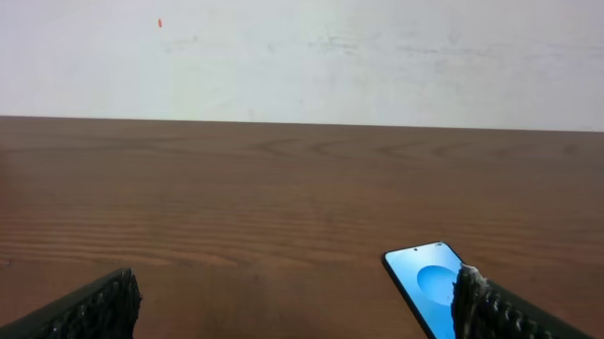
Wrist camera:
[request] My fingers vs the phone: how far apart, left to right?
[reply] Probably 11.6 centimetres to the right.
[request] How far must the jaws travel forward to reach the level of the phone?
[reply] I'd say 17.1 centimetres.
